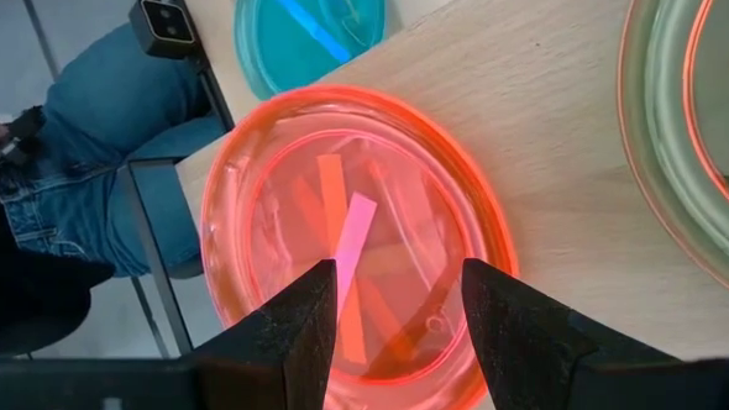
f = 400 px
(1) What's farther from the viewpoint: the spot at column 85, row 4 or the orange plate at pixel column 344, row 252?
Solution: the spot at column 85, row 4
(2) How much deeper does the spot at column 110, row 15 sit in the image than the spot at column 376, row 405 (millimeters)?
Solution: around 1491 mm
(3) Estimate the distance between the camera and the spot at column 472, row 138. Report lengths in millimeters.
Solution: around 150 mm
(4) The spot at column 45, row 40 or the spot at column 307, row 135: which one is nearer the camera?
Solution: the spot at column 307, row 135
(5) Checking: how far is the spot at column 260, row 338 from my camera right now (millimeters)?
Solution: around 63 mm
